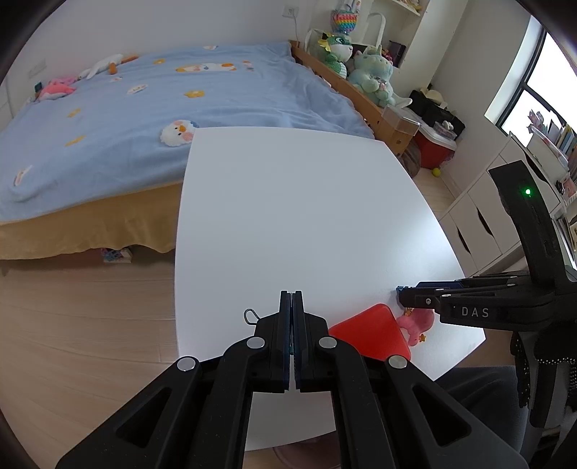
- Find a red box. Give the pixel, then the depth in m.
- (432,149), 1.192 meters
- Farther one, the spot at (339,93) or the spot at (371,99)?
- The spot at (371,99).
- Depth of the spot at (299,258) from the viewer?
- 0.204 meters.
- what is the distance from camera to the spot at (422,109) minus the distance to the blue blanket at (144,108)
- 0.689 meters.
